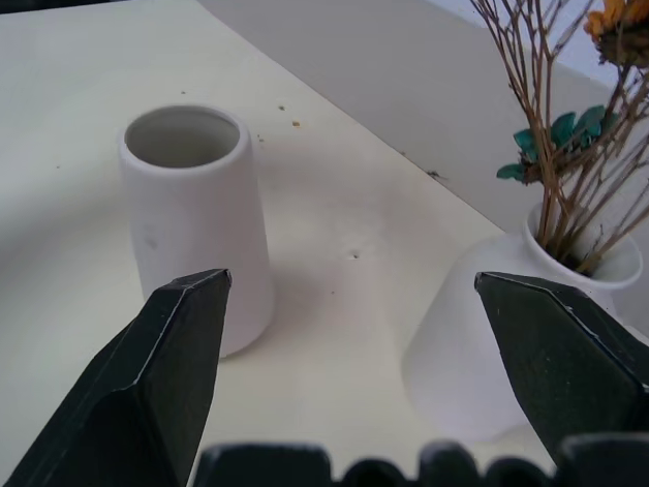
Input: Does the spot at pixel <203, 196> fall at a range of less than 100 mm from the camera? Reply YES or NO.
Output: NO.
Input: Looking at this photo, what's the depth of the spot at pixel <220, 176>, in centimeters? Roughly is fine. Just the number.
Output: 17
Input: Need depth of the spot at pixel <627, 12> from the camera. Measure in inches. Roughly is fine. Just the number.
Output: 5
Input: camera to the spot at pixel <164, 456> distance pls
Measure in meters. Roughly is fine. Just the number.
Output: 0.06
